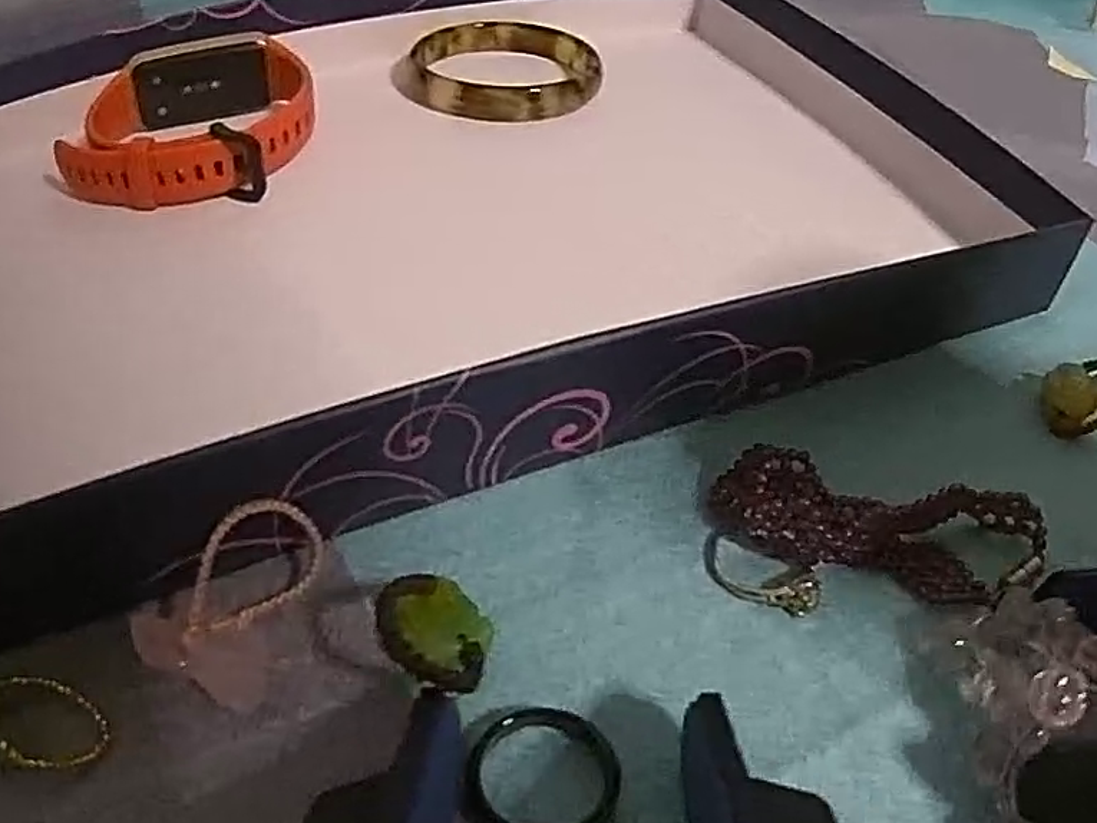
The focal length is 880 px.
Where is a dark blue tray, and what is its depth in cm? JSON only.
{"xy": [906, 306], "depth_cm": 17.8}
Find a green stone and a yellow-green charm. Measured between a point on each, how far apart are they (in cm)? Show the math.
Green stone: at (436, 630), depth ≈ 13.3 cm
Yellow-green charm: at (1074, 396), depth ≈ 18.3 cm
Offset in the image plane ≈ 14.7 cm
Depth offset = 18.3 - 13.3 = 5.0 cm
Total distance = √(offset in the image plane² + depth offset²) = √(14.7² + 5.0²) = 15.5 cm
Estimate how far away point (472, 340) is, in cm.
18.2
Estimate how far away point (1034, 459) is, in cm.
18.0
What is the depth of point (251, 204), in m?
0.206
